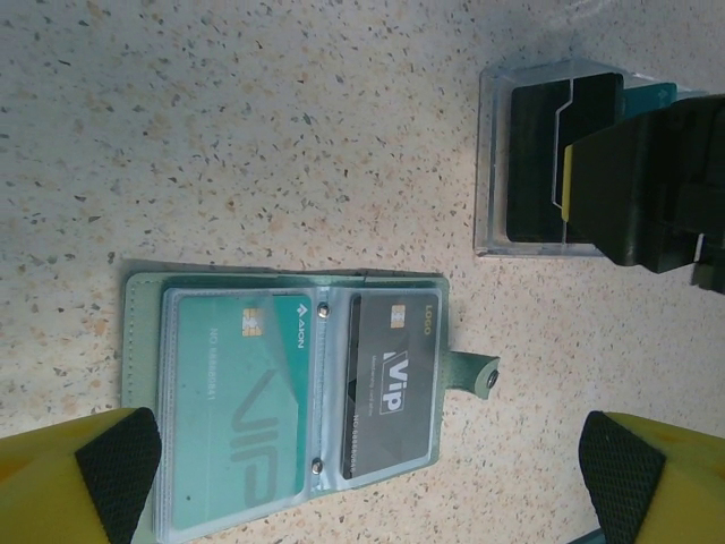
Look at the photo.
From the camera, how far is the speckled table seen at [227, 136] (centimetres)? 17.4 cm
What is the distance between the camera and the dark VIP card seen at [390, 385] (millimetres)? 214 mm
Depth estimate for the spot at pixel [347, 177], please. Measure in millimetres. 206 mm
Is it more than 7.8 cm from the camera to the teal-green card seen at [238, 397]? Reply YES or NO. YES
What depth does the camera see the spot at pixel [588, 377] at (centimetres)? 33.8 cm
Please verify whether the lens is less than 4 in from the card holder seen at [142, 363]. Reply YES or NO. NO
